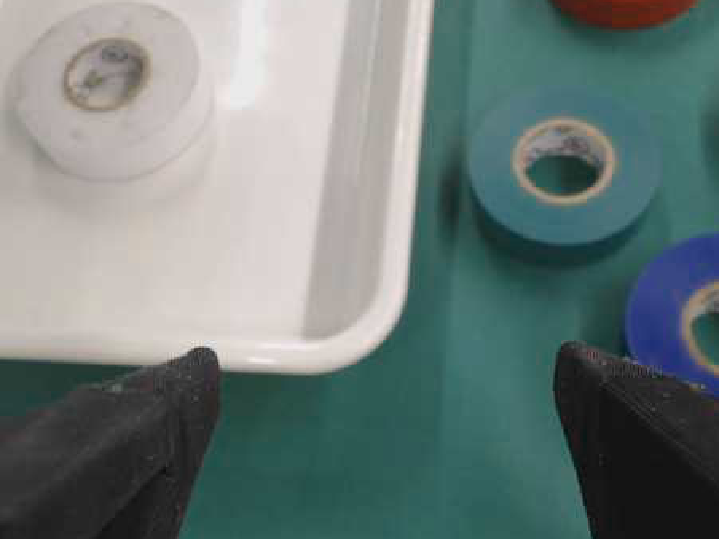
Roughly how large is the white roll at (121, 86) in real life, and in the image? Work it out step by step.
Physical span ≈ 7.3 cm
Endpoints: (38, 142), (193, 39)
Span in pixels = √((193 - 38)² + (142 - 39)²) = 186 px
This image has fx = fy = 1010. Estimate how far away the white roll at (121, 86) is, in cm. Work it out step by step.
Depth = focal length · physical span / span in pixels = 1010 · 7.3 / 186 = 39.6 cm
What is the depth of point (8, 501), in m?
0.094
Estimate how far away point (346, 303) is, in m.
0.371
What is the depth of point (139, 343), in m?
0.329
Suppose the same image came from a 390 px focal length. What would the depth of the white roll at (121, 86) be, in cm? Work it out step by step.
Depth = focal length · physical span / span in pixels = 390 · 7.3 / 186 = 15.3 cm
